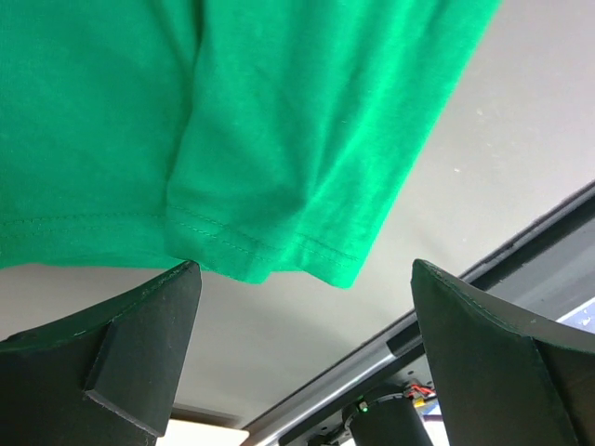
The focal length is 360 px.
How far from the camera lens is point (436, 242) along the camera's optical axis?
23.2 centimetres

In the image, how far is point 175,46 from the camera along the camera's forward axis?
0.121 metres

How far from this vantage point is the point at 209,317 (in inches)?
8.55

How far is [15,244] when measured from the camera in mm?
145

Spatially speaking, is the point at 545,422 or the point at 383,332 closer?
the point at 545,422

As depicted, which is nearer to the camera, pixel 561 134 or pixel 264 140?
pixel 264 140

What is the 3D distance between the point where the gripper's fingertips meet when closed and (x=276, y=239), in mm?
18

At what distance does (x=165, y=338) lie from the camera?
0.114 metres

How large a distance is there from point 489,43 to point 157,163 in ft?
0.492

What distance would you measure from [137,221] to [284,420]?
0.255 meters

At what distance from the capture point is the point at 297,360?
10.80 inches

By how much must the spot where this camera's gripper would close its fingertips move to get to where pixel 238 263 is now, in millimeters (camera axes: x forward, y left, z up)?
(3, 28, 2)

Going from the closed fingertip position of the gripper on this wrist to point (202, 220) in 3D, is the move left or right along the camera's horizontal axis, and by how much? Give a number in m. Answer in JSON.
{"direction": "left", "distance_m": 0.041}

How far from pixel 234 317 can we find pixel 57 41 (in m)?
0.164

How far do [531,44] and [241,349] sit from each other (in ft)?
0.777

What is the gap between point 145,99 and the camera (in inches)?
5.05

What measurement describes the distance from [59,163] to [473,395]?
6.15 inches

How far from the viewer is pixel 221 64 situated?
126 millimetres

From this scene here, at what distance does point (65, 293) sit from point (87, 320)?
0.366 ft

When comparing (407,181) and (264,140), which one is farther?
(407,181)

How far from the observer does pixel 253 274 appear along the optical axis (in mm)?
156

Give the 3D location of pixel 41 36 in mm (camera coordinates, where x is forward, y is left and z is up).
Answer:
(110, 80, 57)

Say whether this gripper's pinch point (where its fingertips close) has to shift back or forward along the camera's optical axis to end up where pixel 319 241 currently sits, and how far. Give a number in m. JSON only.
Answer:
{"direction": "forward", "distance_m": 0.031}

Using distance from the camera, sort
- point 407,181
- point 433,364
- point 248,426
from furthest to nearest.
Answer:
point 248,426 → point 407,181 → point 433,364

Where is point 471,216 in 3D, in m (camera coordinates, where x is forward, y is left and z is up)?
(0.225, -0.106, 0.005)

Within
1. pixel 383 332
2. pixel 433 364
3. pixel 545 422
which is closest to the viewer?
pixel 545 422

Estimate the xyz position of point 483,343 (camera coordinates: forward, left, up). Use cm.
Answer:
(8.8, -4.5, -2.9)
